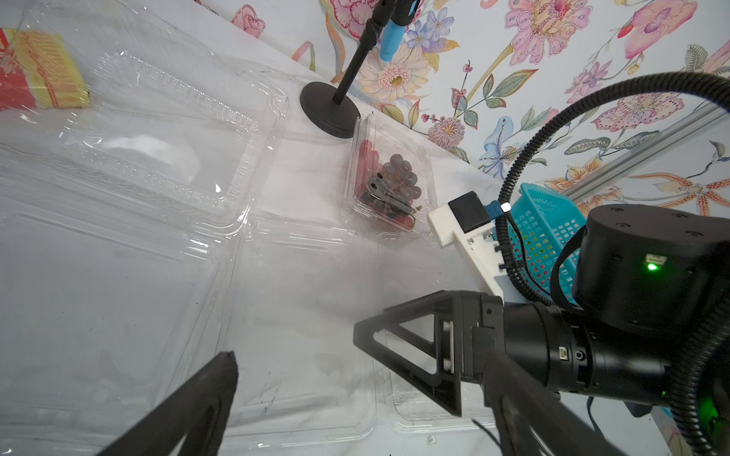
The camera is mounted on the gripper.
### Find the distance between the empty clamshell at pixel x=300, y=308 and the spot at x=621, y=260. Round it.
Around 9 inches, point to point.

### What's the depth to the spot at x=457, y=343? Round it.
Roughly 6 inches.

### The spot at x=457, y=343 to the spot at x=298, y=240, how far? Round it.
Around 7 inches.

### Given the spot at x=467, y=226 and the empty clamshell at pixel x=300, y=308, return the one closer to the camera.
The spot at x=467, y=226 is in front.

